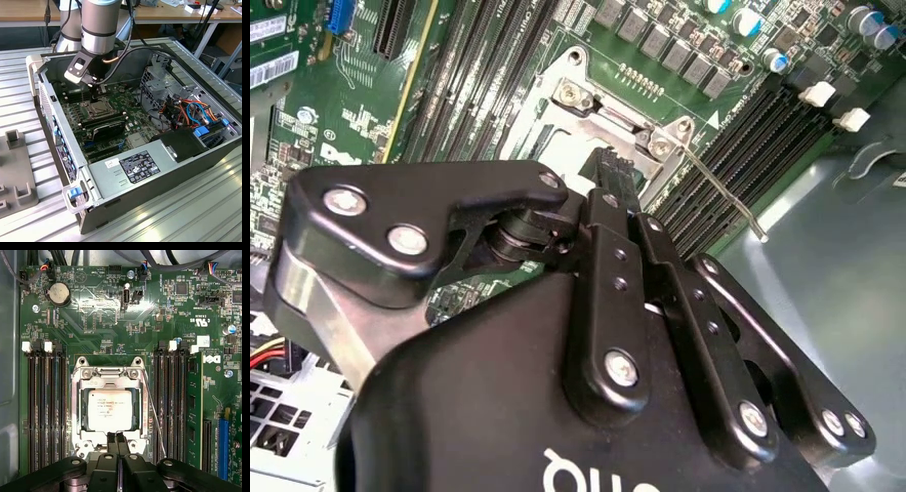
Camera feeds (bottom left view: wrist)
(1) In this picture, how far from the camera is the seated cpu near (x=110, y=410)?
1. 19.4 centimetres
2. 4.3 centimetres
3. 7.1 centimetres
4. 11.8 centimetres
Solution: 1
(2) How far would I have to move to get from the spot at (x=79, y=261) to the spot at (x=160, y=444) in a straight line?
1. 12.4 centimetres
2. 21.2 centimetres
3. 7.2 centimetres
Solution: 2
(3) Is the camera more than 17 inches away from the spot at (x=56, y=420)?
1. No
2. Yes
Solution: 1
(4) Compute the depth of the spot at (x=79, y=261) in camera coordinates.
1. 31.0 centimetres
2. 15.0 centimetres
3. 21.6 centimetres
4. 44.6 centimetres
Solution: 3
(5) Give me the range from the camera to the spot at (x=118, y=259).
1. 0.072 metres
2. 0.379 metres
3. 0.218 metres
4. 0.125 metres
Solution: 3
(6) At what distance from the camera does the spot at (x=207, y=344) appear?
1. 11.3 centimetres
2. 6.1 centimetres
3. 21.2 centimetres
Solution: 3
